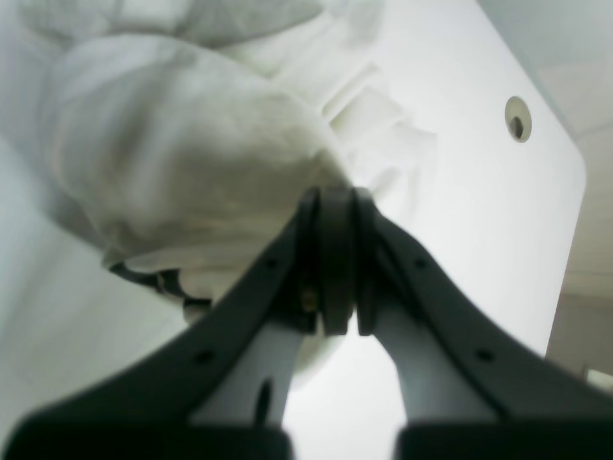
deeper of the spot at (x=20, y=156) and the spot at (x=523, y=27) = The spot at (x=523, y=27)
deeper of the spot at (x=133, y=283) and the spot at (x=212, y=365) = The spot at (x=133, y=283)
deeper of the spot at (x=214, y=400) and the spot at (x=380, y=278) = The spot at (x=380, y=278)
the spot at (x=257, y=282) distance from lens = 80 mm
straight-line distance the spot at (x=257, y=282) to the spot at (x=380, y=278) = 32 mm
